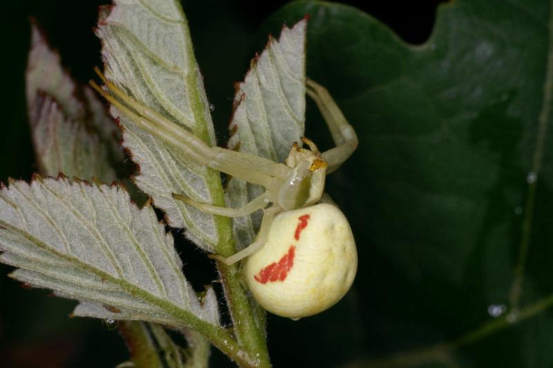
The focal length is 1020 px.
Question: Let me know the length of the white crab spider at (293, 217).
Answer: 20 millimeters

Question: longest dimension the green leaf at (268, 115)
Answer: 14 millimeters

